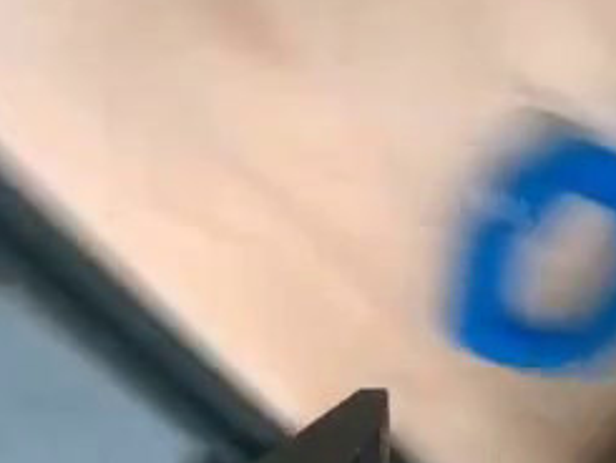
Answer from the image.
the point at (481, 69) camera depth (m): 0.153
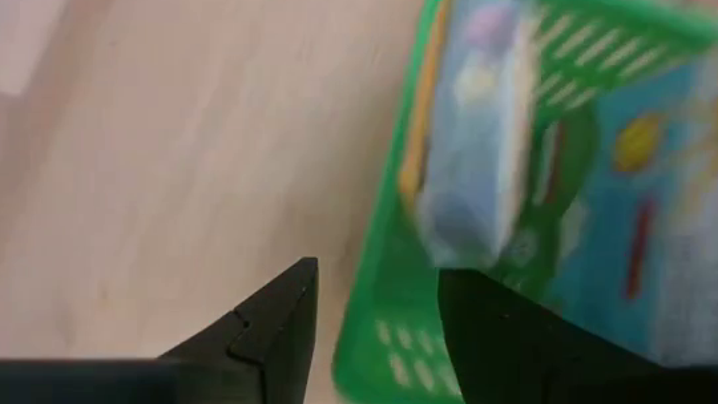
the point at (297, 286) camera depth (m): 0.085
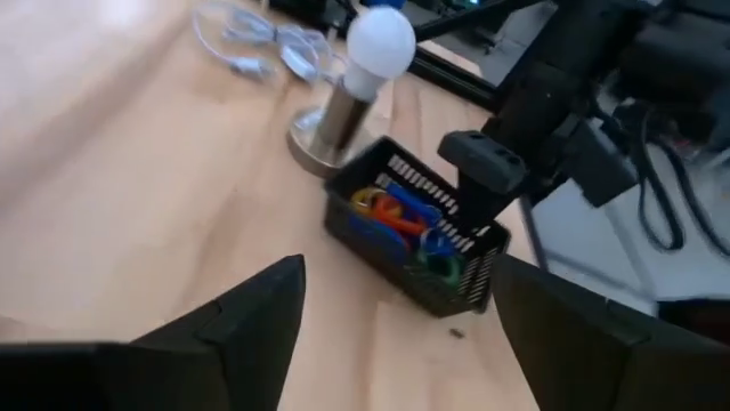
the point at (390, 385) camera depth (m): 0.262
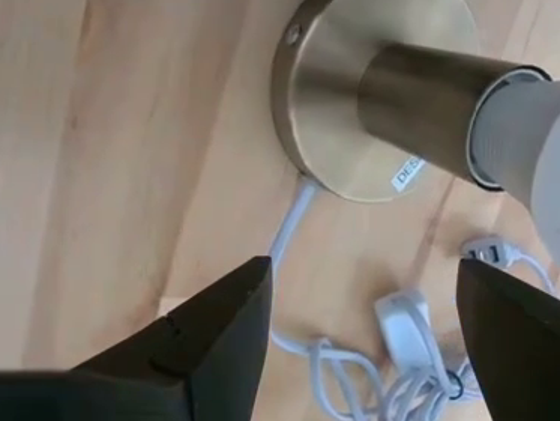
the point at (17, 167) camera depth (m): 0.168
